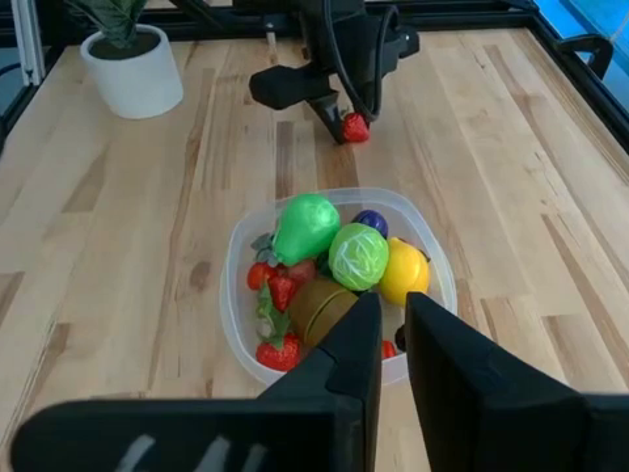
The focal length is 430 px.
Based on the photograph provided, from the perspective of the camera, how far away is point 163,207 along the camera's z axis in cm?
46.6

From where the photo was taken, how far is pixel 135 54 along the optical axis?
55.5 centimetres

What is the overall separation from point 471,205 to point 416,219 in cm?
8.8

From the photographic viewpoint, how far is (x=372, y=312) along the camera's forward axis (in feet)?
0.29

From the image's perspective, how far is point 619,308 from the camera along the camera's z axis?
0.35m

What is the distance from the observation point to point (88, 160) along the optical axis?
52.5cm

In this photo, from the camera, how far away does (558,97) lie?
1.842 ft

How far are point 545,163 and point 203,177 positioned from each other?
1.306ft

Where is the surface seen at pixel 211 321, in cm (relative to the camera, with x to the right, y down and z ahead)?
(-8.7, 7.3, 37.0)

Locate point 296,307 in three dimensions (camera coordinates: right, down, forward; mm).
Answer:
(-13, 56, 336)

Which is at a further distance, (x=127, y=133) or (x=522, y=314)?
(x=127, y=133)

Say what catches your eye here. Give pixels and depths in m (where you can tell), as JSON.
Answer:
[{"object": "green pear", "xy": [304, 227], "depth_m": 0.346}, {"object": "clear tupperware", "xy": [233, 315]}, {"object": "spiky green potted plant", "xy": [131, 59], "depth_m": 0.524}, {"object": "red toy strawberry", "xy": [353, 126], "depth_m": 0.495}]

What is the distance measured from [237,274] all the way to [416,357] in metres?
0.31

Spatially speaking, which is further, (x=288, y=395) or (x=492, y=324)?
(x=492, y=324)

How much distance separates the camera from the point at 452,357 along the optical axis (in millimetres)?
68

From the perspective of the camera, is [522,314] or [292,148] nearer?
[522,314]

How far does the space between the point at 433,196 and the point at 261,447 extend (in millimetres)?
441

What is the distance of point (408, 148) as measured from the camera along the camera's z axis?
0.51 m
